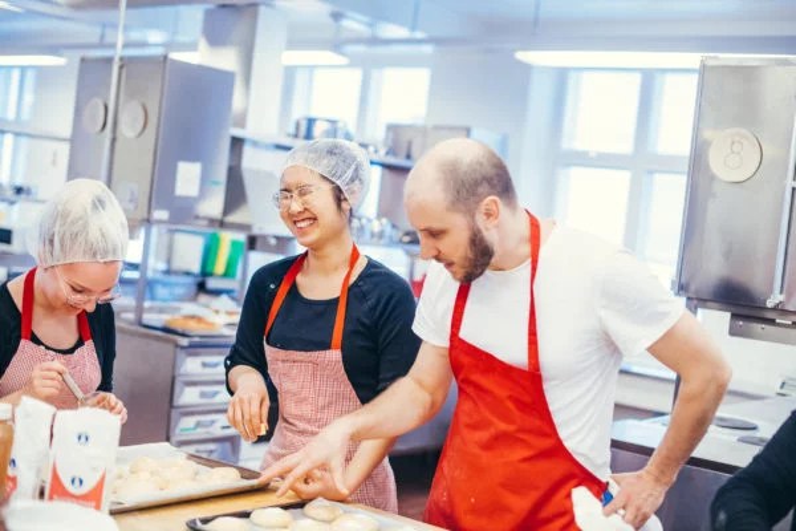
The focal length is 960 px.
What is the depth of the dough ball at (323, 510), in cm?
195.8
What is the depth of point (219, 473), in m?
2.12
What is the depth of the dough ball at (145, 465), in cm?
213.5
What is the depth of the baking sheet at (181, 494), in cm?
207.0
